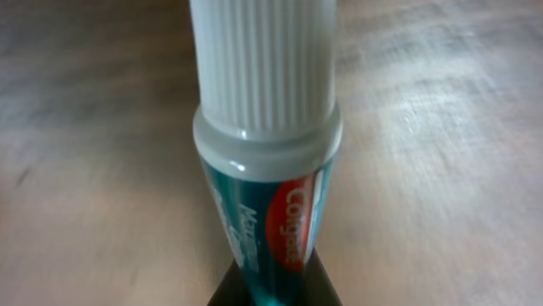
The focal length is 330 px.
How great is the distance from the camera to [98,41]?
70 millimetres

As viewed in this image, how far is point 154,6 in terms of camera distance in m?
0.066

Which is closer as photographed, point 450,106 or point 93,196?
point 450,106

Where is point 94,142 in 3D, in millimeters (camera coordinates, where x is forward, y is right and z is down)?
(89, -49, -3)

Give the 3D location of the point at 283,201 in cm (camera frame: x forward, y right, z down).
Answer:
(6.2, 0.2, 0.9)

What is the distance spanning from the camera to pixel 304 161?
0.063 m

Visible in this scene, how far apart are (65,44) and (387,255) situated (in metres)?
0.124

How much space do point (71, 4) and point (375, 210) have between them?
10.1cm

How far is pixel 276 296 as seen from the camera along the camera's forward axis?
0.070 meters

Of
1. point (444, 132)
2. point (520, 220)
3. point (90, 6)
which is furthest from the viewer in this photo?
point (520, 220)

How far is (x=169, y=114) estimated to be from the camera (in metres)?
0.083

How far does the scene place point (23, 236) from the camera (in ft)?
0.386

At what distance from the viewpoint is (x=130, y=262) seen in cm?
12.9

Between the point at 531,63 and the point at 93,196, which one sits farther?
the point at 93,196

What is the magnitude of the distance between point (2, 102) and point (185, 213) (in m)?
0.059

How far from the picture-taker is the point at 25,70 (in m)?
0.075

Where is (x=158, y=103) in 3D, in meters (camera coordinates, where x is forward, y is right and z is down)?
(0.081, -0.028, -0.012)

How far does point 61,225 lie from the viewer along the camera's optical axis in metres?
0.114

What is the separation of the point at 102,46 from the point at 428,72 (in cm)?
7.5

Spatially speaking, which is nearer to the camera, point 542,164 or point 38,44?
point 38,44

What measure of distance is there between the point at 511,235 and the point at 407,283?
0.147ft

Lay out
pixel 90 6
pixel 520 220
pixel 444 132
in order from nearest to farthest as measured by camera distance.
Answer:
pixel 90 6 → pixel 444 132 → pixel 520 220

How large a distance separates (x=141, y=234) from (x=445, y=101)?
0.347 ft
